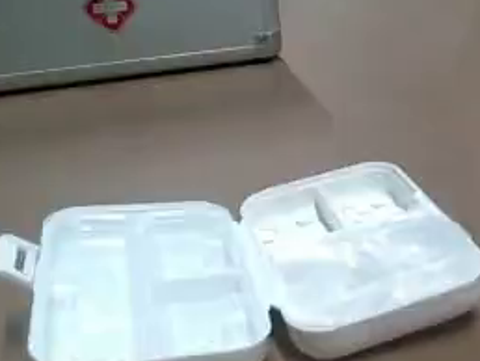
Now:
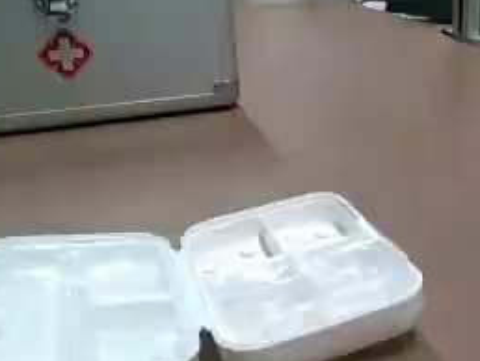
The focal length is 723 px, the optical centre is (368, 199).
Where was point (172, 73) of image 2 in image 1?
[214, 26]
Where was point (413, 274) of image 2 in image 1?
[476, 255]
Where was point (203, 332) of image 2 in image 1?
[272, 310]
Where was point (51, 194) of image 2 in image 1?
[104, 154]
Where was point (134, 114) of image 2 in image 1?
[178, 67]
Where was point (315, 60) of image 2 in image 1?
[353, 6]
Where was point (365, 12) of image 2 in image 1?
out of view
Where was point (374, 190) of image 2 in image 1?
[424, 154]
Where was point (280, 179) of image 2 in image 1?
[328, 140]
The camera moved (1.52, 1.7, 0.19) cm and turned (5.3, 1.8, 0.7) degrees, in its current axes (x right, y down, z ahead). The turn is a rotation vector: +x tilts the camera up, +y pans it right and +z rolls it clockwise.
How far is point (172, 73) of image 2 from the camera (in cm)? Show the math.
In image 1: (214, 26)
Lens distortion: small
With the camera's turn undone = (214, 26) rotated by (-5.3, -1.8, -0.7) degrees = (191, 96)
Shift in y = 96 - 73 = 23 px
Pixels from centre = 96 - 199 = -103 px
Depth = (focal length · move down - pixels from centre · move ahead) / shift = (723 · 1.7 - (-103) · 0.19) / 23 = (1229.1 - (-19.57)) / 23 = 1248.67 / 23 = 54.3 cm
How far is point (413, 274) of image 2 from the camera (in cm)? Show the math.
In image 1: (476, 255)
Lens distortion: small
With the camera's turn undone = (476, 255) rotated by (-5.3, -1.8, -0.7) degrees = (455, 321)
Shift in y = 321 - 274 = 47 px
Pixels from centre = 321 - 199 = 122 px
Depth = (focal length · move down - pixels from centre · move ahead) / shift = (723 · 1.7 - 122 · 0.19) / 47 = (1229.1 - 23.18) / 47 = 1205.92 / 47 = 25.7 cm
